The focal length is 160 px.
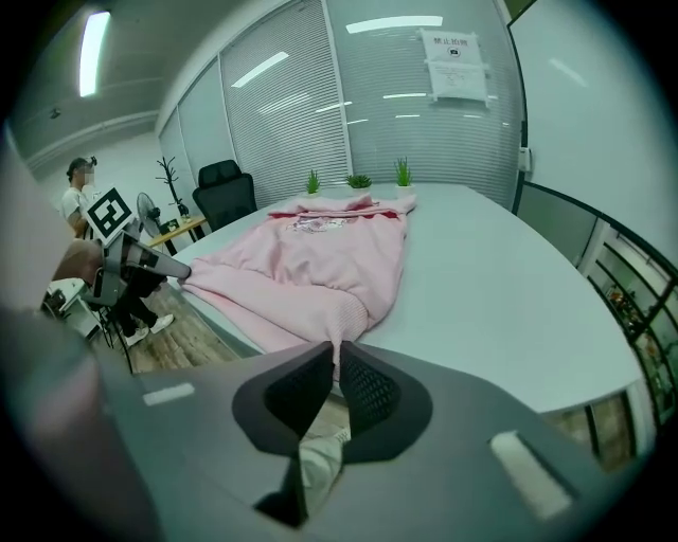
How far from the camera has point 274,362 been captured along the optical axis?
0.072m

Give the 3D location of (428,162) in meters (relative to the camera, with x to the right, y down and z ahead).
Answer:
(0.523, -0.601, 0.777)

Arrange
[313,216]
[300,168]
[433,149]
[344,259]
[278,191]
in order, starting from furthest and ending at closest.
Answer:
[278,191] → [300,168] → [433,149] → [313,216] → [344,259]

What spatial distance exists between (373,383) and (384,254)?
0.500 feet

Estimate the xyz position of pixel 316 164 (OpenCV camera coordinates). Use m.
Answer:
(-0.164, -0.714, 1.029)

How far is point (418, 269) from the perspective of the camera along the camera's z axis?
0.606 ft

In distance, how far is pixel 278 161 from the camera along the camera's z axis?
110.6cm

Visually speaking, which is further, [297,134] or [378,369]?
[297,134]

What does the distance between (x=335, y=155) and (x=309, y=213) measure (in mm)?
776

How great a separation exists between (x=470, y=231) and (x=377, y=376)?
0.313 metres

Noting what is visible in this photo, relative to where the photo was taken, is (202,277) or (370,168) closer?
(202,277)

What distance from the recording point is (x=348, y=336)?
0.122 meters

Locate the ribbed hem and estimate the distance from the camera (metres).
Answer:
(350, 314), 0.129 metres

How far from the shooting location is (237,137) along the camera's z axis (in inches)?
42.44

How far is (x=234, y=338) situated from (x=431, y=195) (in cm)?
67.6

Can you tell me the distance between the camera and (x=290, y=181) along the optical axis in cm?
117.2

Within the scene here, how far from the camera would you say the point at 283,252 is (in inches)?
9.32

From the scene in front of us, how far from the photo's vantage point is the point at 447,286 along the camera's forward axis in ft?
0.505
